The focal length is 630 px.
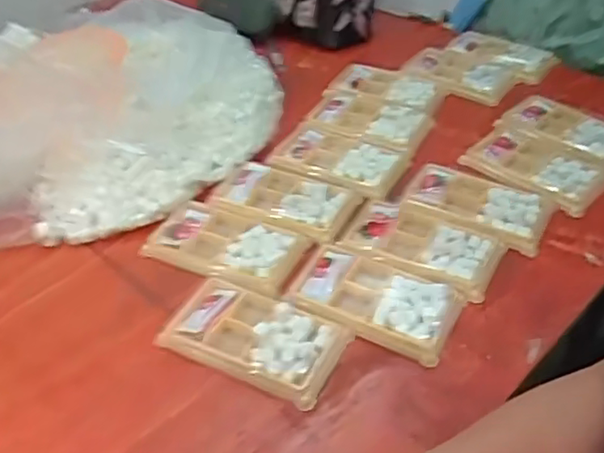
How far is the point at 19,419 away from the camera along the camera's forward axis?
47.1cm

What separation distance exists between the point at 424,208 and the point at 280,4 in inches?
17.05

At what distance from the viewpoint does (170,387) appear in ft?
1.591

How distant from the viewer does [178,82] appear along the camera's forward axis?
67.5cm

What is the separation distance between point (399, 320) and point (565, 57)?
0.502m

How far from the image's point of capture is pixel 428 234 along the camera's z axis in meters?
0.576

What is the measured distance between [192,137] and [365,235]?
21.4 cm

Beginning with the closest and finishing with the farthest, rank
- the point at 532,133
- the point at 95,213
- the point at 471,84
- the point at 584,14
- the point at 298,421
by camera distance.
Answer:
the point at 298,421, the point at 95,213, the point at 532,133, the point at 471,84, the point at 584,14

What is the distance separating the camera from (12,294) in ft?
1.816

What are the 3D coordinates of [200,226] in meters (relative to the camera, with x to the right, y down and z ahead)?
(-0.096, 0.000, 0.604)

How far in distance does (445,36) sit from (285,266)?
0.482 m

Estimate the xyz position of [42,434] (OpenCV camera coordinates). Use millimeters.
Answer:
(-187, 150, 460)

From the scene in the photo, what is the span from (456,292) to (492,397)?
0.318 ft

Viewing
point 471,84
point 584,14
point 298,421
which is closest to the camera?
point 298,421

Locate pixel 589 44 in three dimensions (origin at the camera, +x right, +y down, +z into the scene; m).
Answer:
(0.386, -0.243, 0.847)

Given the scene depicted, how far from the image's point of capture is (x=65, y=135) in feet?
1.989

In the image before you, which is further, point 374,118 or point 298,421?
point 374,118

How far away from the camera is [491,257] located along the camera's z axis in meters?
0.556

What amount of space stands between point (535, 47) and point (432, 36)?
0.142 meters

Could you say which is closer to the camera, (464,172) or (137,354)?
(137,354)

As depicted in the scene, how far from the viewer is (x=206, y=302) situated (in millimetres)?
533

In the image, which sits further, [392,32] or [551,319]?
[392,32]

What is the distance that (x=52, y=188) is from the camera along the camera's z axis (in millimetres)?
622
